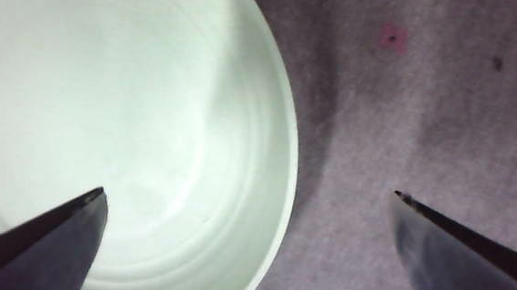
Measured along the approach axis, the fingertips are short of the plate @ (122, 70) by 2.6 in.
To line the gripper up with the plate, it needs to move 2.4 in to the left.
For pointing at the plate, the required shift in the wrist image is up.
